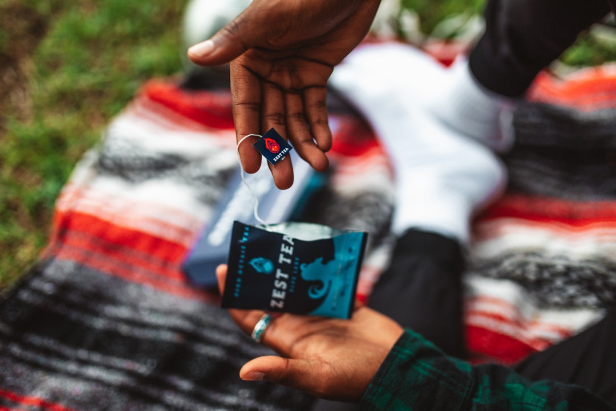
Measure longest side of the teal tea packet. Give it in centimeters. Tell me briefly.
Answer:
Measured along its longest side, the teal tea packet is about 8 cm.
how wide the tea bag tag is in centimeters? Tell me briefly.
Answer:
Side to side, the width of the tea bag tag is about 2 cm.
